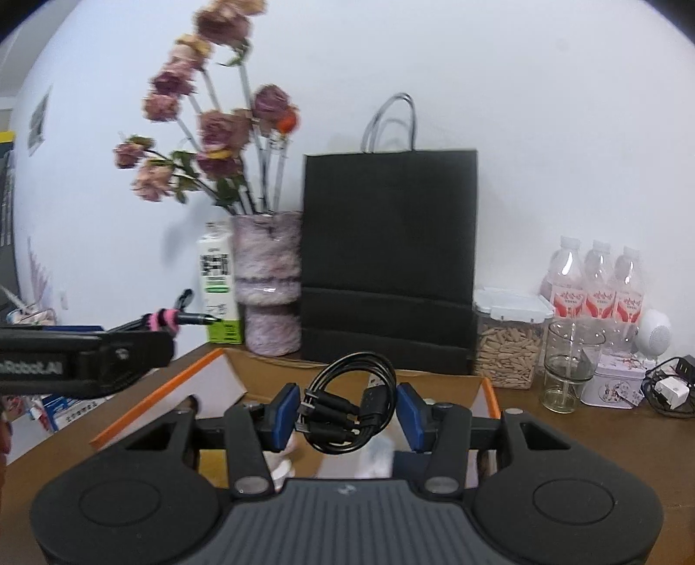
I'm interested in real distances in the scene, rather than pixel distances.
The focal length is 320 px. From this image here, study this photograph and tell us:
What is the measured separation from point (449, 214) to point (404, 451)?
0.285 meters

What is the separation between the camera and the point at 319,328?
497 mm

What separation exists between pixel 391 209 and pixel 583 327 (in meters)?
0.330

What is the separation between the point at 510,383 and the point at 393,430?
22.9 centimetres

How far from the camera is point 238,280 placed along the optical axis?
514 millimetres

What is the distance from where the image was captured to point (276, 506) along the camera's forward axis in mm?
49

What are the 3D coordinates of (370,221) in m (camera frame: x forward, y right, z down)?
(0.431, 0.030, -0.126)

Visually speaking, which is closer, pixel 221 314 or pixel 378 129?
pixel 378 129

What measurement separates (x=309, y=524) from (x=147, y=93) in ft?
3.421

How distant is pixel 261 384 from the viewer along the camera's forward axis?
40.5 centimetres

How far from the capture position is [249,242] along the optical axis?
0.482 meters

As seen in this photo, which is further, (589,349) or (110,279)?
(110,279)

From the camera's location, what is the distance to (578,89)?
0.336m

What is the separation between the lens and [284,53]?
1.586ft

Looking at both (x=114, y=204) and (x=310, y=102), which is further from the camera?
(x=114, y=204)

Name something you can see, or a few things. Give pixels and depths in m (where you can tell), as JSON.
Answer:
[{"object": "empty glass", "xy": [567, 365]}, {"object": "small floral tin", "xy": [613, 385], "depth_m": 0.339}, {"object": "brown desk", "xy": [567, 427]}, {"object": "box", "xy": [226, 374], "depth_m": 0.395}]

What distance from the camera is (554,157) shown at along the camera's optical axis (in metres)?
0.397

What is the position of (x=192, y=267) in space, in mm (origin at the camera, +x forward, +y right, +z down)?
(712, -378, -112)
